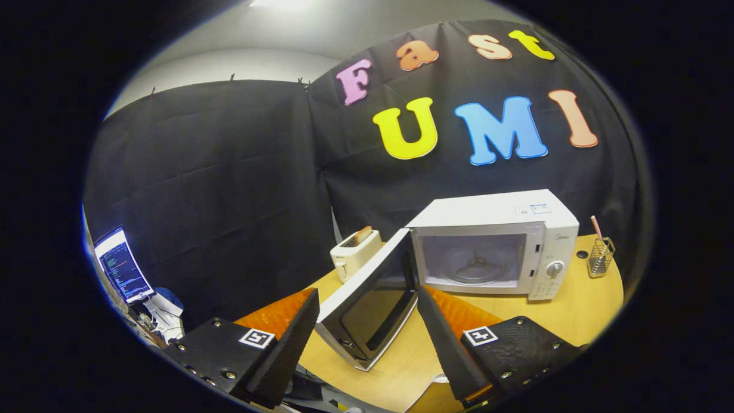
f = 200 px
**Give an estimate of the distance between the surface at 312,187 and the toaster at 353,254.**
67.1 cm.

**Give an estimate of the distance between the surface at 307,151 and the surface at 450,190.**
86.8 cm.

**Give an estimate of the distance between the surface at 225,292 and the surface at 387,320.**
81.3 cm.

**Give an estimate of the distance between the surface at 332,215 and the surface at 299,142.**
56.8 cm.

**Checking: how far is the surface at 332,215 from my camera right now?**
122.3 cm.

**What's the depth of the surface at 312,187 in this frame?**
114.3 cm.

